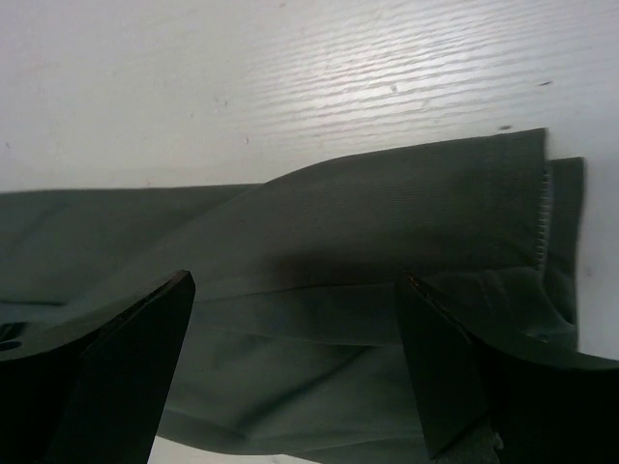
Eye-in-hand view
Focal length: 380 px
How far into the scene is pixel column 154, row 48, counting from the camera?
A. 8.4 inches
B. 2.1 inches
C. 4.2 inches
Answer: A
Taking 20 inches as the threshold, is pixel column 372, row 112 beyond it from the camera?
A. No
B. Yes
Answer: A
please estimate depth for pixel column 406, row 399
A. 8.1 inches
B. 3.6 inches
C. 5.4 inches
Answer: A
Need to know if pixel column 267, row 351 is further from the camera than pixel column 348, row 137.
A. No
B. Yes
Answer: B
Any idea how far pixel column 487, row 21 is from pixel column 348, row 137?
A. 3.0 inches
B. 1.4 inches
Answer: A
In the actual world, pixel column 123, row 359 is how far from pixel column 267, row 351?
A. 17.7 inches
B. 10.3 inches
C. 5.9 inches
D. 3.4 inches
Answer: C
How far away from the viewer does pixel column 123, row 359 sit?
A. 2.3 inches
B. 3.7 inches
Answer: B
